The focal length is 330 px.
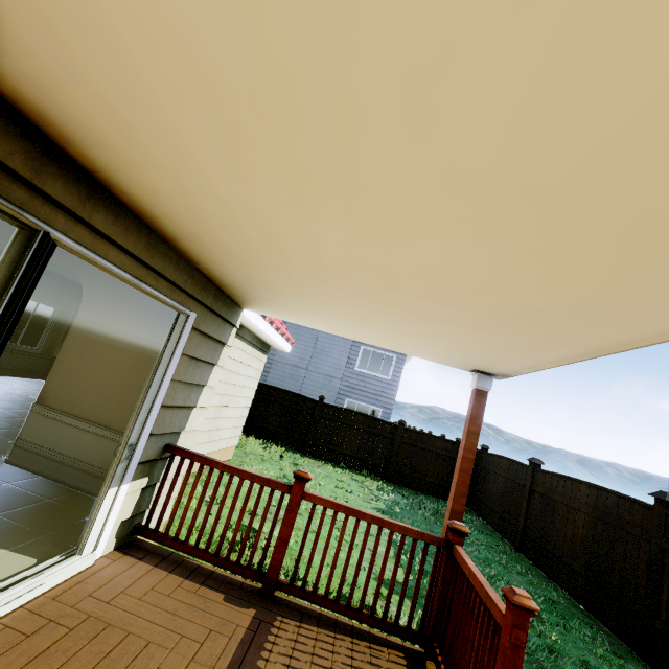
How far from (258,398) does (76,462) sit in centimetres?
937

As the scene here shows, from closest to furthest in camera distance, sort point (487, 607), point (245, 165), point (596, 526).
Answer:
point (245, 165) → point (487, 607) → point (596, 526)

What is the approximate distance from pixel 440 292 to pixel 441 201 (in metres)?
0.81

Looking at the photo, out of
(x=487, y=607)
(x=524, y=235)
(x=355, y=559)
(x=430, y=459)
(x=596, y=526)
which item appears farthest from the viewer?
(x=430, y=459)

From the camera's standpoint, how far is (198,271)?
299 centimetres

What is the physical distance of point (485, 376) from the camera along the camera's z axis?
3555 mm

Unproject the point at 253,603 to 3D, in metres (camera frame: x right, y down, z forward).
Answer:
(-0.66, 2.19, 2.72)

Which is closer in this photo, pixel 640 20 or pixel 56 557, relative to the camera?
pixel 640 20

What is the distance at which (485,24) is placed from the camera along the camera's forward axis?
2.14 ft

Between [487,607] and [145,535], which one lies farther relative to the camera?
[145,535]

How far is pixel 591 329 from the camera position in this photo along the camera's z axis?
182 cm

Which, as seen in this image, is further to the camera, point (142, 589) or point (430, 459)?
point (430, 459)

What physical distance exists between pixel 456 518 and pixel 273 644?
6.27ft

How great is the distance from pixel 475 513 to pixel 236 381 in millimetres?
9189

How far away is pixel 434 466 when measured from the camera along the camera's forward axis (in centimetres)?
1208

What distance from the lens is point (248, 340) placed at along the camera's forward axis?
7484 millimetres

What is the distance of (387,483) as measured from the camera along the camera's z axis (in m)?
11.6

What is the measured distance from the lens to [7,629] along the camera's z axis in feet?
6.15

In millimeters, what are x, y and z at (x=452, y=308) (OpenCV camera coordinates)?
(744, -162, 2115)

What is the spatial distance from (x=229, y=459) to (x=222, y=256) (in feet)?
24.0

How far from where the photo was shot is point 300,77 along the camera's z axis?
0.88 metres

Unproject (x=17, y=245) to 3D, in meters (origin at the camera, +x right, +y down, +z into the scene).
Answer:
(-1.54, -0.43, 1.62)

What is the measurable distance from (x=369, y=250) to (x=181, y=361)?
88.5 inches
